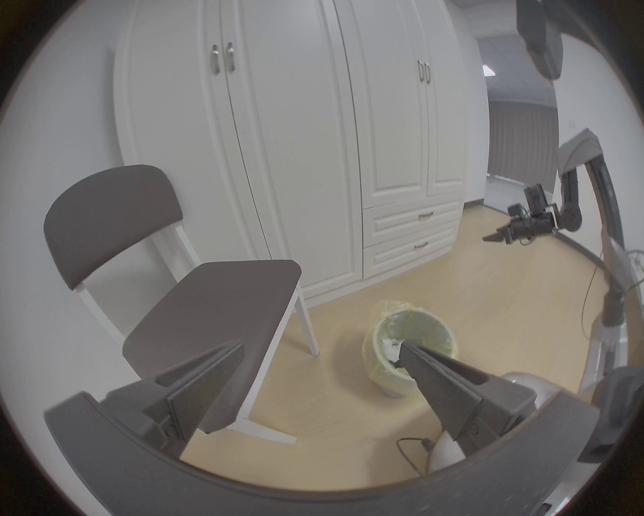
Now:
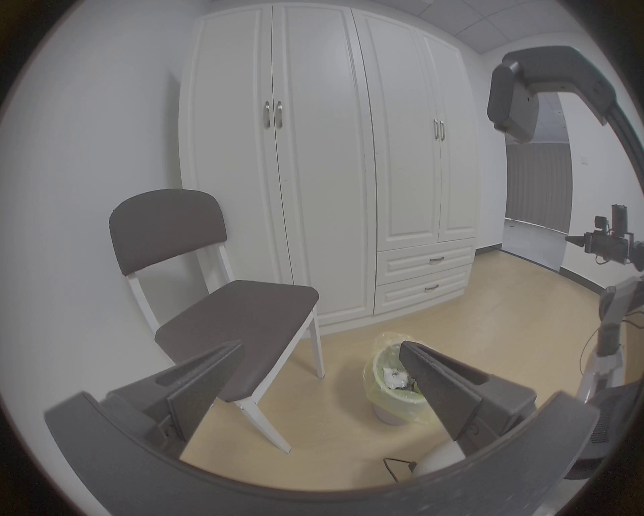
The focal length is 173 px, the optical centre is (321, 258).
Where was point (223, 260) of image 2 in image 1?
[183, 243]
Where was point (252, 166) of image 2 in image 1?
[201, 123]
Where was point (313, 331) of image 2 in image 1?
[300, 306]
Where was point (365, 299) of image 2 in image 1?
[352, 264]
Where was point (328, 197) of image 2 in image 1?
[299, 149]
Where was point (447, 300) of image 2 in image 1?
[436, 257]
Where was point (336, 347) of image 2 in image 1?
[327, 319]
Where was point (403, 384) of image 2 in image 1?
hidden
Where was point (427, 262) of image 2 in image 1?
[416, 219]
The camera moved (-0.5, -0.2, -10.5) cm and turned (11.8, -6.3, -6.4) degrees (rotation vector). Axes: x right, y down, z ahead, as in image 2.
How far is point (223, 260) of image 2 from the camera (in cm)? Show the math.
Match in image 1: (183, 243)
Lens distortion: too large to triangulate
Estimated depth ≈ 61.6 cm
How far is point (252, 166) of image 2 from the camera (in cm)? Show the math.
Match in image 1: (201, 123)
Lens distortion: too large to triangulate
Estimated depth ≈ 57.7 cm
